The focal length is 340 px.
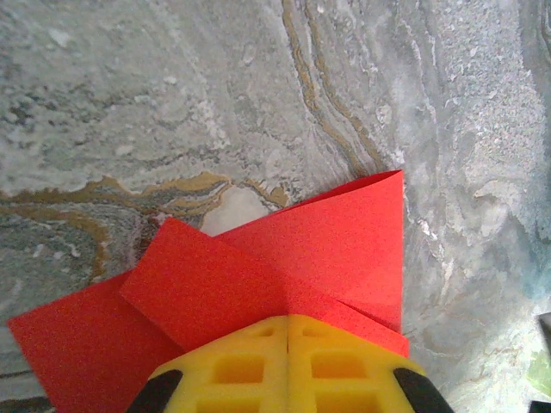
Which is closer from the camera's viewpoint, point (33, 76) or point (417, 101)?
point (33, 76)

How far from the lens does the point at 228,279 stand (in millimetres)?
74

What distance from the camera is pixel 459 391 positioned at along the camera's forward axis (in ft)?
0.592

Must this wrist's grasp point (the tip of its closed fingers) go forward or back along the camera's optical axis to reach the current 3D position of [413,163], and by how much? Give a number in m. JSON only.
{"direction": "forward", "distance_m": 0.018}

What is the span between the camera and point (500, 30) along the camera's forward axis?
0.122m

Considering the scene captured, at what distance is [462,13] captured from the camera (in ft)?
0.351

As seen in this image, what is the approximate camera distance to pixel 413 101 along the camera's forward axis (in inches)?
4.06

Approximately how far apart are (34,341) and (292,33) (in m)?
0.078

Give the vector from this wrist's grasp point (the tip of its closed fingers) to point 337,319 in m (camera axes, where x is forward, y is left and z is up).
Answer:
(0.006, -0.016, 0.002)

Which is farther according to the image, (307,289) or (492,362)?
(492,362)

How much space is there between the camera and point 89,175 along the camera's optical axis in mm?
58

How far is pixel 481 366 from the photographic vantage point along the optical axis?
0.628 ft

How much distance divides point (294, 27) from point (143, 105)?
3.8cm

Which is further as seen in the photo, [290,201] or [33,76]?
[290,201]

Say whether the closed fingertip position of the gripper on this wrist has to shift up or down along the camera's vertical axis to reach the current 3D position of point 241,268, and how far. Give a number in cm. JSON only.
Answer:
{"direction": "up", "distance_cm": 2.1}

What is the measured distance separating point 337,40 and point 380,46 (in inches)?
0.61

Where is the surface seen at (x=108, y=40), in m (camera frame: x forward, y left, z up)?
(0.055, 0.028, 0.028)

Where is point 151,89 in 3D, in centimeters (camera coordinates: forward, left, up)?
(6.1, 2.3, 2.1)

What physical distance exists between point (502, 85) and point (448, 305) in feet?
0.308

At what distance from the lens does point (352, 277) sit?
0.329ft

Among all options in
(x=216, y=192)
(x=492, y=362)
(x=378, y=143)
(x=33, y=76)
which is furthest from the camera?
(x=492, y=362)

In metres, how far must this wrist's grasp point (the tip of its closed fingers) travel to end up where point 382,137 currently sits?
0.063

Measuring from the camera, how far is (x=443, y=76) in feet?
0.357

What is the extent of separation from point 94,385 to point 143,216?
0.110 ft

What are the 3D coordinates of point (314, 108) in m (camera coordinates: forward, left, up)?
(0.082, -0.009, 0.024)

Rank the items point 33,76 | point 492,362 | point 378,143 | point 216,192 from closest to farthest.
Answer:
1. point 33,76
2. point 216,192
3. point 378,143
4. point 492,362

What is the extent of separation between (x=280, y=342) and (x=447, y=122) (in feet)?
0.304
